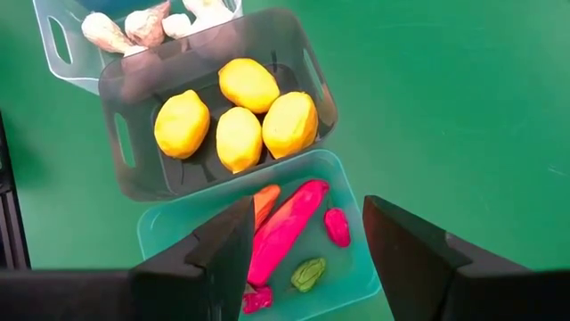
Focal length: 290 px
[request] Does a 0.05 metres opening suffice to grasp the pepper at (309, 271) across its width?
[reply] Yes
[request] How long is the pepper at (309, 271) at its longest point in metres? Just the number.
[reply] 0.036
